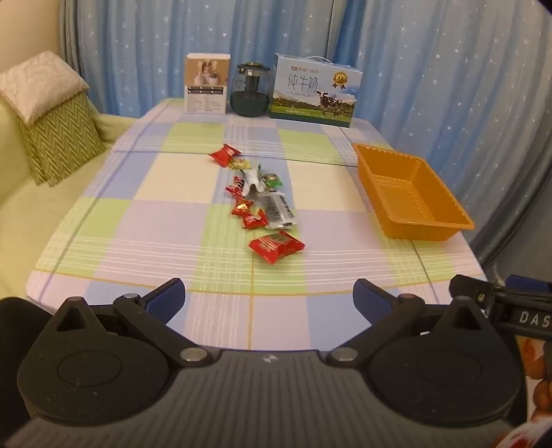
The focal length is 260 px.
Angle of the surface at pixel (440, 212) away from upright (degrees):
15
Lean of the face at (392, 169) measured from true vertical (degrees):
15
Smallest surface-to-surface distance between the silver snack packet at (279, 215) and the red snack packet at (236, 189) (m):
0.029
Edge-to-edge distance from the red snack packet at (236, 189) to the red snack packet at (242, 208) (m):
0.016
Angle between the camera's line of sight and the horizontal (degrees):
43
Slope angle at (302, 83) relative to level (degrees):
87
